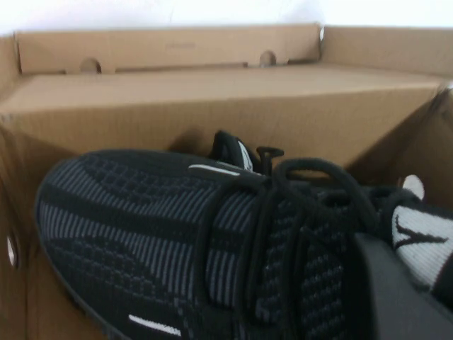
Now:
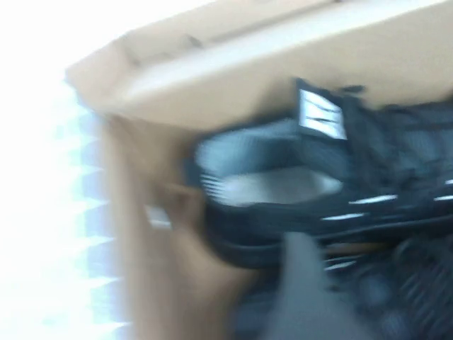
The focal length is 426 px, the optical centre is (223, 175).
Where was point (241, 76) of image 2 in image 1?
[145, 102]
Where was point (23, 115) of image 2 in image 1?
out of view
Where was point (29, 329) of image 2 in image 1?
out of view
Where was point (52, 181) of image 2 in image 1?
out of view
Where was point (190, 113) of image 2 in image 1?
[74, 128]
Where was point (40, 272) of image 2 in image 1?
out of view
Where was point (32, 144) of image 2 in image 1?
out of view
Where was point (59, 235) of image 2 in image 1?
out of view
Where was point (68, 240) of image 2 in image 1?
out of view
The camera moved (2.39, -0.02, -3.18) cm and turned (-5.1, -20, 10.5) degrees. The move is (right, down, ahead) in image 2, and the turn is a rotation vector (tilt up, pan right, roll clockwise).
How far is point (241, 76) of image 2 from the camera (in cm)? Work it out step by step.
Match in image 1: (145, 102)
Lens distortion: small
Corrected for the turn = (145, 102) rotated by (5.1, 20, -10.5) degrees = (279, 65)
Shift in x = 279 - 241 = 38 px
Pixels from centre = 279 - 223 = 56 px
Depth = (focal length * move right - pixels from centre * move ahead) / shift = (426 * 2.39 - 56 * (-3.18)) / 38 = (1018.14 - (-178.08)) / 38 = 1196.22 / 38 = 31.5 cm
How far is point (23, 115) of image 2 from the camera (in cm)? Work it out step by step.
Match in image 1: out of view, so can't triangulate
Depth by eye: about 51.7 cm
